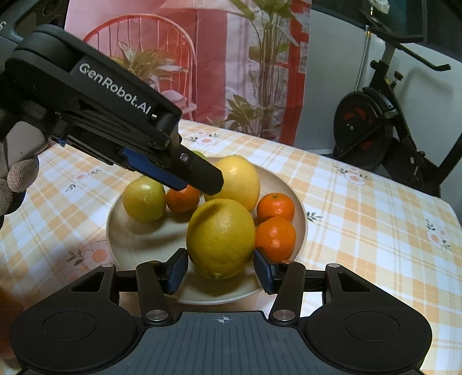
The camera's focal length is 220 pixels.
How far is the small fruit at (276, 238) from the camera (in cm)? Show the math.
Actual size ≈ 3.5 cm
Endpoints: (259, 224), (292, 250)
Apparent size = √((292 − 259)² + (250 − 224)²) = 42 px
Depth = focal length × actual size / apparent size = 220 × 3.5 / 42 = 18.3 cm
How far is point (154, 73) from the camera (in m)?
0.564
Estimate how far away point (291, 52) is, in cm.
68.0
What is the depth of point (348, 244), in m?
0.199
